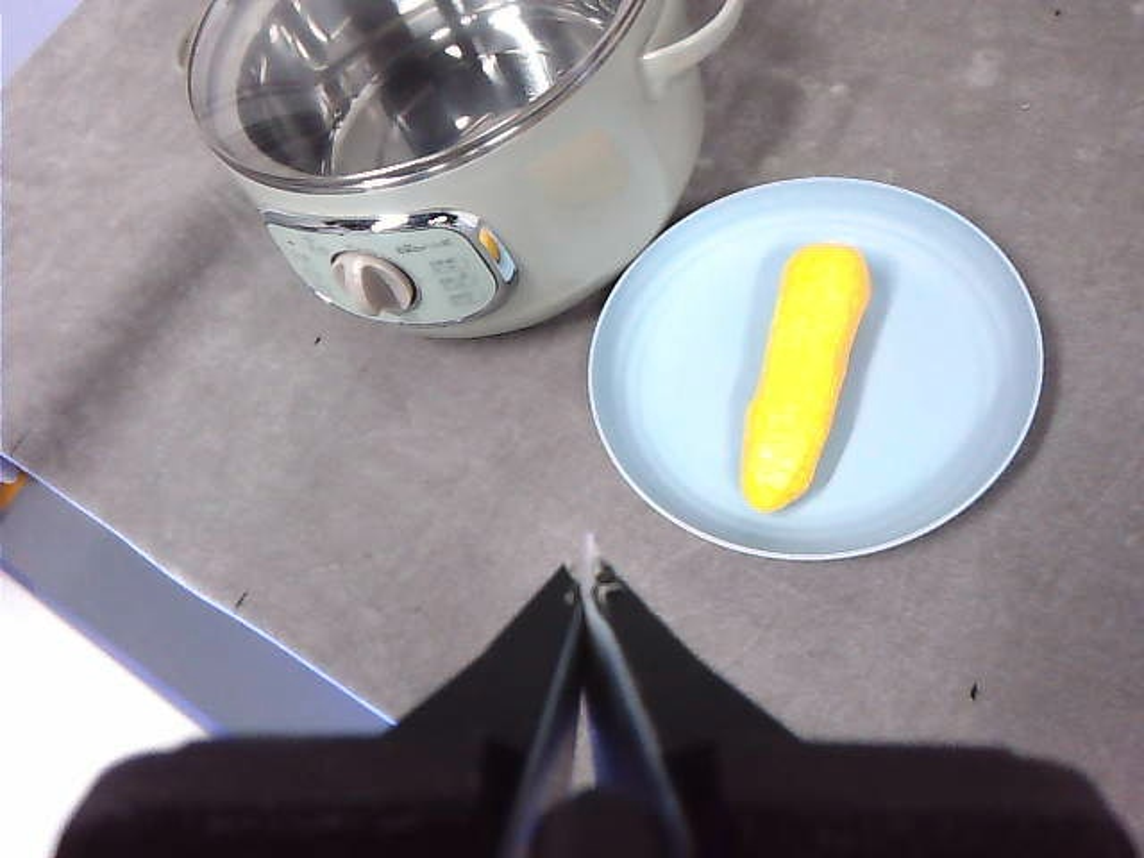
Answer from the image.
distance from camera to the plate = 336 mm
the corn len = 127 mm
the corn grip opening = 35 mm
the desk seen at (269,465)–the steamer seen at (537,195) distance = 225 mm
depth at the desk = 452 mm
